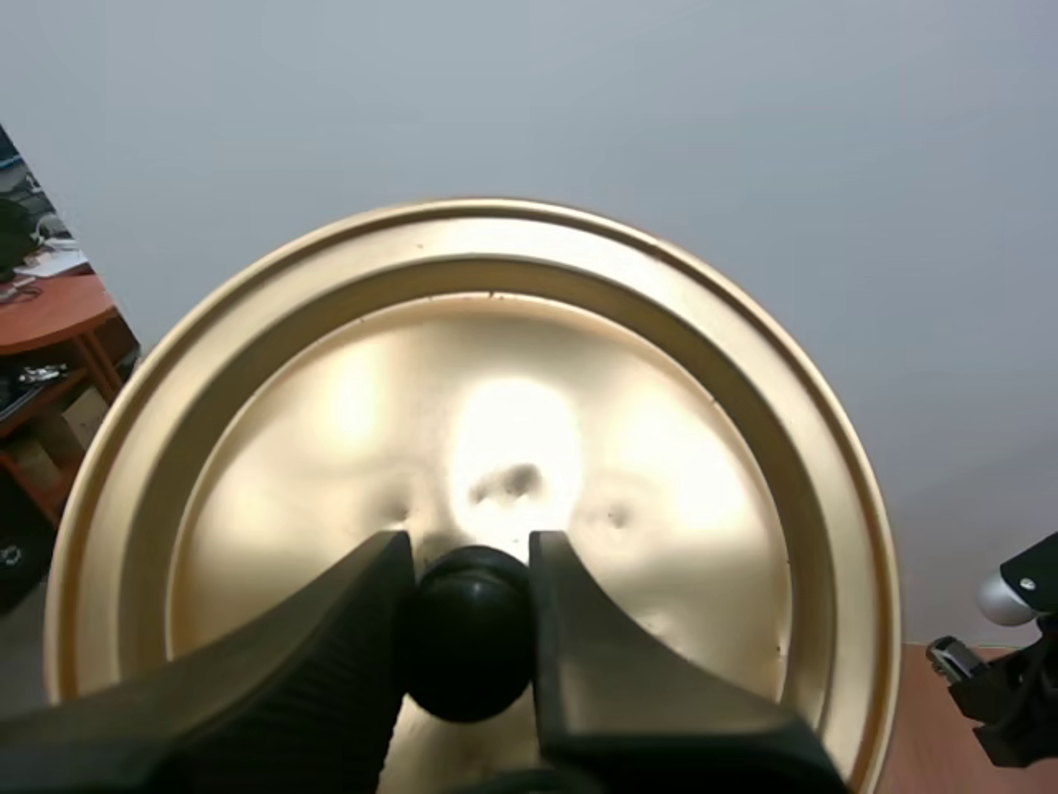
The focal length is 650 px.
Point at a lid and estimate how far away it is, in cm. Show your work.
Location: (475, 371)
Opposite edges: (101, 429), (885, 517)
Span in the image = √((885 - 101)² + (517 - 429)²) = 789 px
Actual span ≈ 17.1 cm
Depth = focal length · actual span / span in the image = 650 · 17.1 / 789 = 14.1 cm
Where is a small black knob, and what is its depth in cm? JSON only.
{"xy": [465, 632], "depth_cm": 11.1}
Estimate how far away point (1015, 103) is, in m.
0.335
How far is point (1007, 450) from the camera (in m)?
0.461
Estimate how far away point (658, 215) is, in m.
0.401
